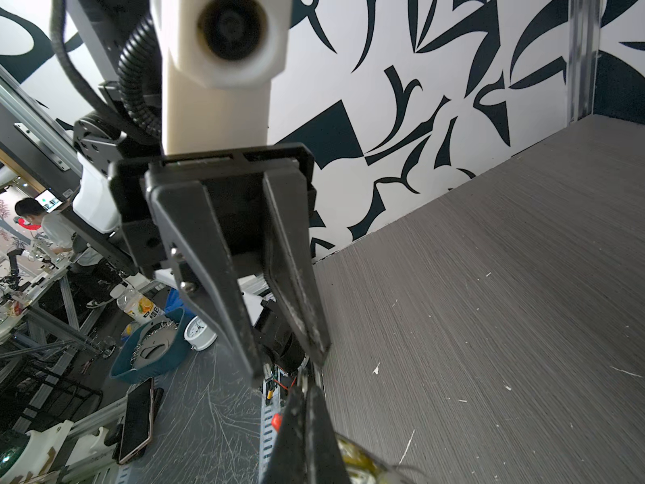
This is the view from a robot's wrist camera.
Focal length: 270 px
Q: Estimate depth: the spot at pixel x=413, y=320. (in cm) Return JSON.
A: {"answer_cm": 48.9}
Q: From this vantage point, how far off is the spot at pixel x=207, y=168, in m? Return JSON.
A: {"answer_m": 0.123}
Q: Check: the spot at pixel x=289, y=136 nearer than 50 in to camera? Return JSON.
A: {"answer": true}
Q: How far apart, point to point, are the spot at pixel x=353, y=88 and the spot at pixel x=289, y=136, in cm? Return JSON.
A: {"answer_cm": 16.6}
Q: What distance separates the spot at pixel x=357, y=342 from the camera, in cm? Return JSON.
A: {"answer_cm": 50.9}
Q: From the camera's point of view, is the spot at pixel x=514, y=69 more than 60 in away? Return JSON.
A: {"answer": false}
